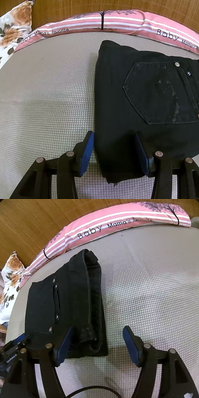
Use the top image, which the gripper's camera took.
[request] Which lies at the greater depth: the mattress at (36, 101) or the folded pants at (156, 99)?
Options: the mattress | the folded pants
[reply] the mattress
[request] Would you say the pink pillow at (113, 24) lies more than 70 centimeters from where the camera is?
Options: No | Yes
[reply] No
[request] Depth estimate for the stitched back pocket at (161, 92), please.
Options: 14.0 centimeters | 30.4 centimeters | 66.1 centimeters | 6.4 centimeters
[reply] 14.0 centimeters
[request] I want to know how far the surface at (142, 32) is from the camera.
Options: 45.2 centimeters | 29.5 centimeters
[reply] 29.5 centimeters
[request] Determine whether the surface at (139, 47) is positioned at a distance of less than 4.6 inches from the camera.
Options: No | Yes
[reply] No
